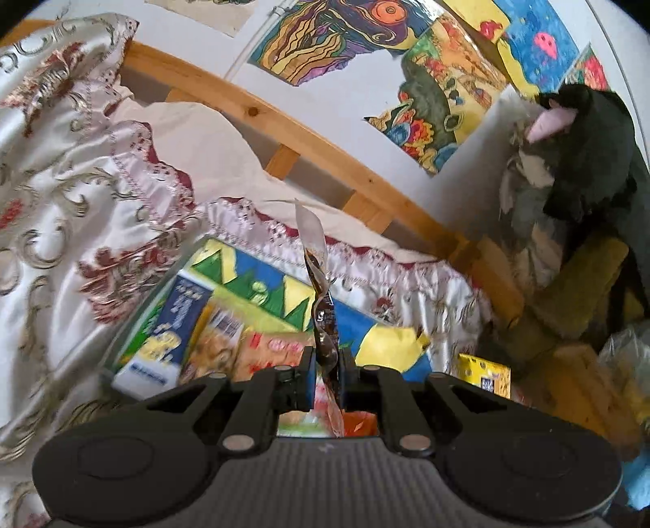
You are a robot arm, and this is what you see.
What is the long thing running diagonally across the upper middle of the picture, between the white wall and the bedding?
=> It is a light wooden rail, which looks like part of a bed frame.
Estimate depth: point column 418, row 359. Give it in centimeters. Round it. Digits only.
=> 42
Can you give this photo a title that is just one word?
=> Snacks
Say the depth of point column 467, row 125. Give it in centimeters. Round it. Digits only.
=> 62
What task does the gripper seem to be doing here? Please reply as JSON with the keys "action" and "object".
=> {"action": "holding above a pile of packets", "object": "thin brown wrapper with a clear end"}
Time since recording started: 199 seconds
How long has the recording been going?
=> 199 seconds
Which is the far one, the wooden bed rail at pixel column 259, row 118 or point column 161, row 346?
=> wooden bed rail at pixel column 259, row 118
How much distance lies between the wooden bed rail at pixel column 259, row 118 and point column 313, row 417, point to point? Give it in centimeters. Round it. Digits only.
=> 52
